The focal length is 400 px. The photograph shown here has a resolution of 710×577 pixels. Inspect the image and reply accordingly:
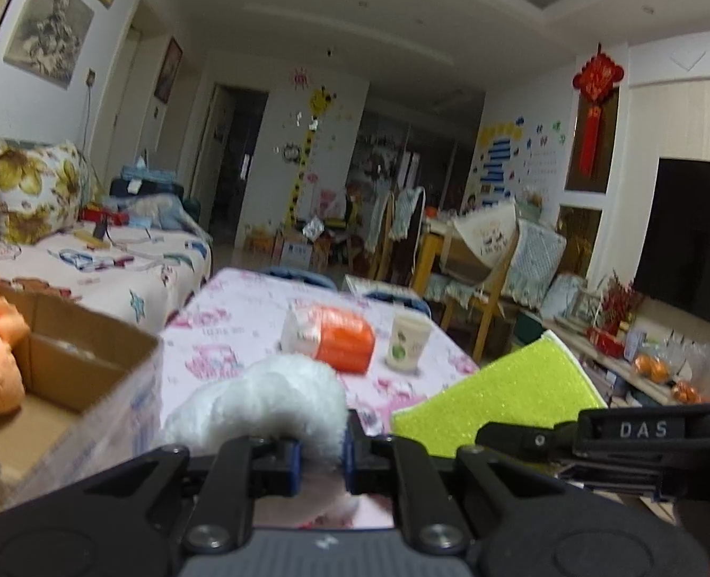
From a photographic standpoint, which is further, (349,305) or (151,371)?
(349,305)

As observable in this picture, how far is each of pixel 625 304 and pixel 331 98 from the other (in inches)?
135.59

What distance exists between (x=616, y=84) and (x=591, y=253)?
1.004 meters

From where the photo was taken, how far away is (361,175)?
4.740 m

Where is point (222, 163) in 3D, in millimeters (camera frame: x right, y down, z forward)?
(-1603, -1582, 4549)

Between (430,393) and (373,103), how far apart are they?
448.5cm

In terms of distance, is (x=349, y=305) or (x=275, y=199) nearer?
(x=349, y=305)

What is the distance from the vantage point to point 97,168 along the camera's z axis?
2246mm

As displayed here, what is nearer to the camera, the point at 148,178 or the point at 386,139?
the point at 148,178

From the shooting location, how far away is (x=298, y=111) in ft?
12.523

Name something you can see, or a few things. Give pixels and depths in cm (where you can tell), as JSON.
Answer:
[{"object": "white fluffy cloth", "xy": [270, 401], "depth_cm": 10.6}, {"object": "cardboard box", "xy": [116, 380]}]

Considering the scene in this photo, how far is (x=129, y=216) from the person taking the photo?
1.608 metres

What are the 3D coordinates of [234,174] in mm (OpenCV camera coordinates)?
(-1461, -1435, 4602)

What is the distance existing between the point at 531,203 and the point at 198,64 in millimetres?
3212

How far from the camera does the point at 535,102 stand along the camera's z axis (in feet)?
8.095

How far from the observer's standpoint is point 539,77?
2.444 meters

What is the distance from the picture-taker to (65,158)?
1125 millimetres

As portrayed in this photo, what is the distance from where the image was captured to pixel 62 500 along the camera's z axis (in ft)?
0.175
